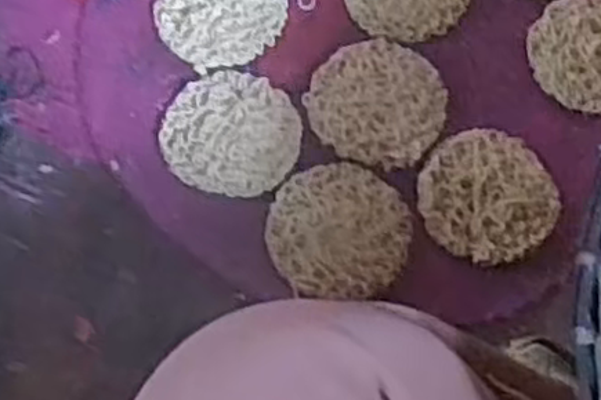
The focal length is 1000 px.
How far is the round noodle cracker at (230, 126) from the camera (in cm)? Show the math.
Endpoints: (157, 133), (302, 133)
True size ~ 8.1 cm
Size in the image = 302 - 157 = 145 px
Distance from the camera = focal length * true size / size in the image = 1000 * 8.1 / 145 = 55.9 cm
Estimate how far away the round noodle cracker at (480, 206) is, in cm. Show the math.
Endpoints: (417, 197), (560, 197)
True size ~ 8.0 cm
Size in the image = 560 - 417 = 143 px
Distance from the camera = focal length * true size / size in the image = 1000 * 8.0 / 143 = 55.9 cm
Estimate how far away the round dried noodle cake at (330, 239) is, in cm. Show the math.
Endpoints: (264, 230), (413, 230)
True size ~ 8.1 cm
Size in the image = 413 - 264 = 149 px
Distance from the camera = focal length * true size / size in the image = 1000 * 8.1 / 149 = 54.4 cm
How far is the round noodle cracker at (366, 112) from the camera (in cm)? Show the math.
Endpoints: (301, 100), (448, 100)
True size ~ 8.4 cm
Size in the image = 448 - 301 = 147 px
Distance from the camera = focal length * true size / size in the image = 1000 * 8.4 / 147 = 57.1 cm
